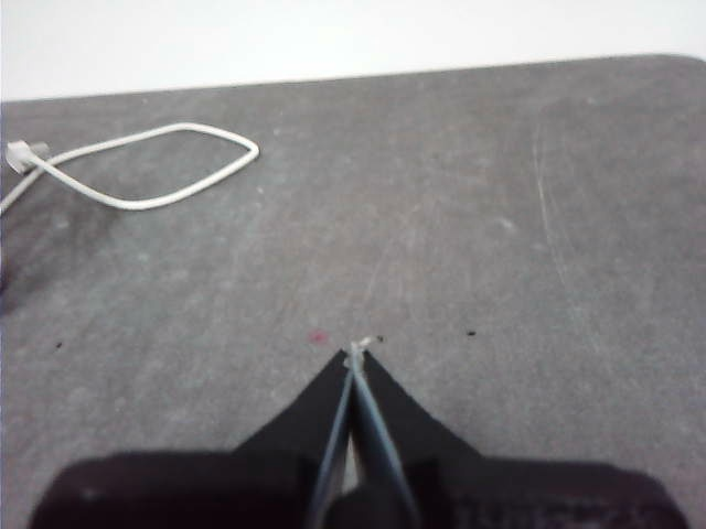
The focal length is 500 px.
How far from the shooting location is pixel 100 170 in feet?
1.65

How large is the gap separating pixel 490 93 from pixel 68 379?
0.53 m

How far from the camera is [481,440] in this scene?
0.748 ft

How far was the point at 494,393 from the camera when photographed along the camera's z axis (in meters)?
0.25

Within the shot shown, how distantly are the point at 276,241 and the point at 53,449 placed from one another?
0.19 metres

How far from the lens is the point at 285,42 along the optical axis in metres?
0.69

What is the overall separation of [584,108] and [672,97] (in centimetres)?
10.1

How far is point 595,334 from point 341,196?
0.753ft

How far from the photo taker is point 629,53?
2.250 ft

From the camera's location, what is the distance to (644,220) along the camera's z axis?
358 mm

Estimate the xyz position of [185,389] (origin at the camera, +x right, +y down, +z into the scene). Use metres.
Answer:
(-0.094, 0.068, 0.266)

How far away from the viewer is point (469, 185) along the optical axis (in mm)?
422

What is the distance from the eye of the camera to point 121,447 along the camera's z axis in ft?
0.79

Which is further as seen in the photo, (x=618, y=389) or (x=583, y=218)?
(x=583, y=218)

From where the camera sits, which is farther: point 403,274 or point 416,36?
point 416,36

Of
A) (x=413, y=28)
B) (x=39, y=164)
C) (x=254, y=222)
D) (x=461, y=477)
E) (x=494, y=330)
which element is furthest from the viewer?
(x=413, y=28)

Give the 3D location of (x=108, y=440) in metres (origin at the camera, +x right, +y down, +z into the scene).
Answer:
(-0.123, 0.087, 0.244)
